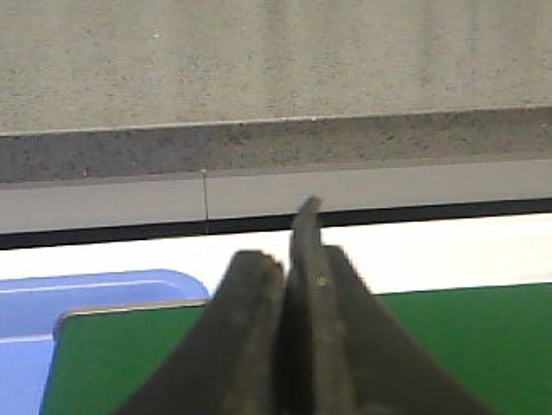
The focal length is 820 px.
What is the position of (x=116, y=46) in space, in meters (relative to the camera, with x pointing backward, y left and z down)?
(-0.709, 0.139, -0.140)

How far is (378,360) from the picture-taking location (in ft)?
0.28

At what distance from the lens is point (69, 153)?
1.911ft

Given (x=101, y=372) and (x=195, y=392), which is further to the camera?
(x=101, y=372)

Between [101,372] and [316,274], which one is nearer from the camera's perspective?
[316,274]

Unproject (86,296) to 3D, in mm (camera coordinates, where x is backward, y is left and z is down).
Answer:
(-525, 117, 54)

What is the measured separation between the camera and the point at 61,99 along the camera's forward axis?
61.7 centimetres

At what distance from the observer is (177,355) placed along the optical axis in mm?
85

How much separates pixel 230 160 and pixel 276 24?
208 mm

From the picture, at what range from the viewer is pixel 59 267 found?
59.6cm

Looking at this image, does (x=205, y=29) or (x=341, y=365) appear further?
(x=205, y=29)

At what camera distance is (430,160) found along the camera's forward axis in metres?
0.60

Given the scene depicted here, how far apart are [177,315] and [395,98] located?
0.25 m

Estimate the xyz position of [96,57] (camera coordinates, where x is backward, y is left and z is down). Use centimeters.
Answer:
(-68.8, 15.1, -12.5)

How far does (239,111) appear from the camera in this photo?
593 millimetres

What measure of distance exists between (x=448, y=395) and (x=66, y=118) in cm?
54.2

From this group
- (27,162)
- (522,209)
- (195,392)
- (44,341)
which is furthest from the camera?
(522,209)

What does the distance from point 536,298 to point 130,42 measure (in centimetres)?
42.4

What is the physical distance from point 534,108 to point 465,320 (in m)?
0.21

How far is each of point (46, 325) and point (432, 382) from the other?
0.48m

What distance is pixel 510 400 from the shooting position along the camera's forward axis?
15.31 inches

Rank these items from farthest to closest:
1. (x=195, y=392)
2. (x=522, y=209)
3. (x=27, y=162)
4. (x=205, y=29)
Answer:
(x=205, y=29) → (x=522, y=209) → (x=27, y=162) → (x=195, y=392)

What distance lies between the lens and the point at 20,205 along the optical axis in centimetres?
60.4
